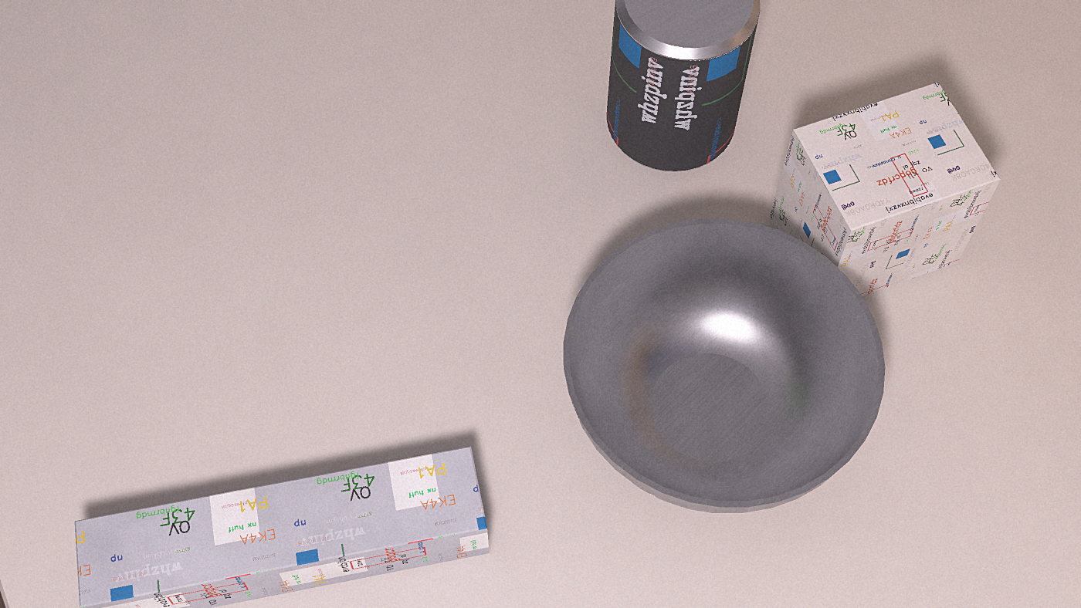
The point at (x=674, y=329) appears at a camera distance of 30.2 inches.
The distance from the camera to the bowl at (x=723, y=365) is 30.1 inches.
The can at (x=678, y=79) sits 29.4 inches from the camera.
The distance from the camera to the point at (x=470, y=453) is 27.7 inches.
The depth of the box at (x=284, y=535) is 26.9 inches.
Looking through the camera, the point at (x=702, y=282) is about 30.0 inches away.
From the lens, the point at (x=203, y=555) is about 26.7 inches away.
